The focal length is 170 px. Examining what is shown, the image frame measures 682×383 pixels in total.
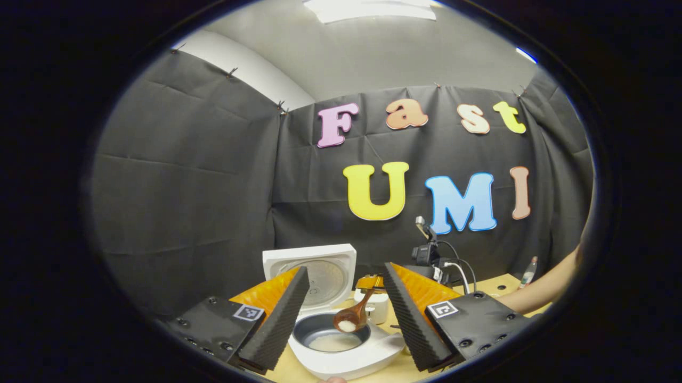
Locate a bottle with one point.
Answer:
(528, 272)

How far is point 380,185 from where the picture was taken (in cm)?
87.4

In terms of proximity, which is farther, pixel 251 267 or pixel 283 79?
pixel 283 79

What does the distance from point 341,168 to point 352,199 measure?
21.6 centimetres

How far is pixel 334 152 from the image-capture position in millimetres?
1000

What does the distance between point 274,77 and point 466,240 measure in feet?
8.839

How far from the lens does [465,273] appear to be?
611 mm

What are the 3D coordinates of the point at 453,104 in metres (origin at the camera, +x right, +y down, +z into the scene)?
(0.695, -0.621, 0.752)

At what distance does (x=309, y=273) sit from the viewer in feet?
1.291

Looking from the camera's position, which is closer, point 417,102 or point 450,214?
point 450,214

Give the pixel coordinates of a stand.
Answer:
(426, 250)

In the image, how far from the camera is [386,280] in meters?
0.131

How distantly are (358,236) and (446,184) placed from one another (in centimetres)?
53.8

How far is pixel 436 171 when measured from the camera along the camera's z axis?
2.512 ft

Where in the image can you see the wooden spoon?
(351, 317)

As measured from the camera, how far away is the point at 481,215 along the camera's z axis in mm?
611

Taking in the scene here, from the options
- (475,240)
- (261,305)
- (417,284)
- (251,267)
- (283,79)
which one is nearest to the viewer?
(261,305)

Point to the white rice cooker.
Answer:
(346, 362)

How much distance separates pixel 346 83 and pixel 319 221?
2.425m

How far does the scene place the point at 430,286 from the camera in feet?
0.297

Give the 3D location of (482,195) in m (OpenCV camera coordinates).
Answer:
(0.684, 0.018, 0.621)
